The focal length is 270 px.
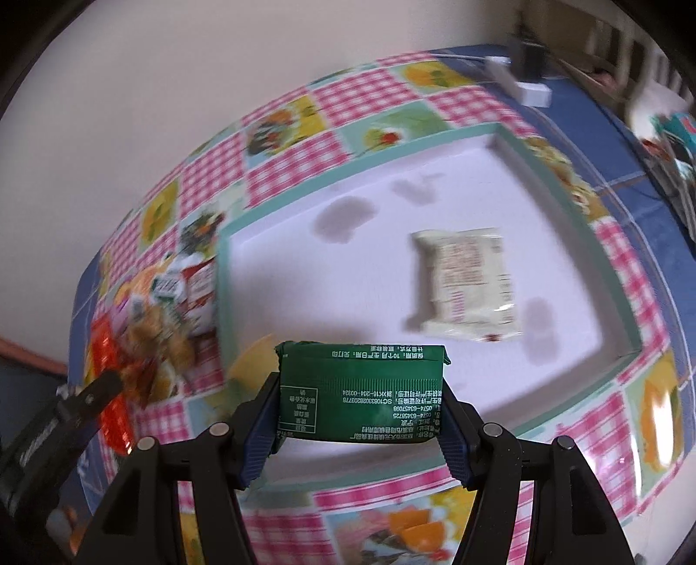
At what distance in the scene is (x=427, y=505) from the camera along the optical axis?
0.140 metres

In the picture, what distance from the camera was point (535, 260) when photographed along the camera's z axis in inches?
6.52

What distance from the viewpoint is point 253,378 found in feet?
0.552

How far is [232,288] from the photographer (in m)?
0.225

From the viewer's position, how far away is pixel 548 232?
0.548 feet

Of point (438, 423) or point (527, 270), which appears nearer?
point (438, 423)

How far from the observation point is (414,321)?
0.181 metres

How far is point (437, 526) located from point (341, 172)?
28.9 cm

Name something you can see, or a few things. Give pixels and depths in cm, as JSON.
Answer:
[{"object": "green foil packet", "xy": [360, 393], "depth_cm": 9.6}]

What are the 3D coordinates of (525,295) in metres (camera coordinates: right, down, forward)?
(0.122, -0.007, 0.162)

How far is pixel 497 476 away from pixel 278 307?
19.7cm

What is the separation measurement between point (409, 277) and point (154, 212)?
0.441 meters

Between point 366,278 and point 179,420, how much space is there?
0.783ft

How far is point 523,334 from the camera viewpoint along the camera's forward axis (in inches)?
6.11

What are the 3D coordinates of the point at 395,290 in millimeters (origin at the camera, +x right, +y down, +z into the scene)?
(31, -11, 192)

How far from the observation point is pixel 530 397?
142 millimetres

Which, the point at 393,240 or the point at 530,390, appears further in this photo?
the point at 393,240

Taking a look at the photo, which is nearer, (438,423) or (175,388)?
(438,423)
